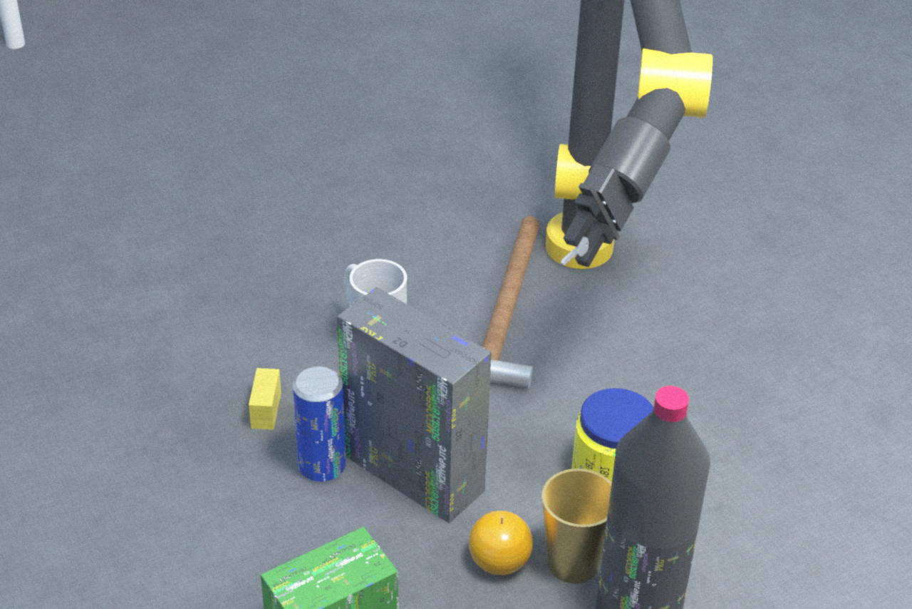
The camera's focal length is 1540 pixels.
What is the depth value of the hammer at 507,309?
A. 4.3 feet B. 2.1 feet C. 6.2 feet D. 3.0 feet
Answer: C. 6.2 feet
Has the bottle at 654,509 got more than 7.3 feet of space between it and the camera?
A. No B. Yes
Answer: A. No
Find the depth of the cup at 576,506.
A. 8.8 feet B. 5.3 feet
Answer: B. 5.3 feet
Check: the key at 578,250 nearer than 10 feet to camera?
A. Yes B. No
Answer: A. Yes
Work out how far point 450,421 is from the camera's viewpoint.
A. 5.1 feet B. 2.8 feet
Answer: A. 5.1 feet
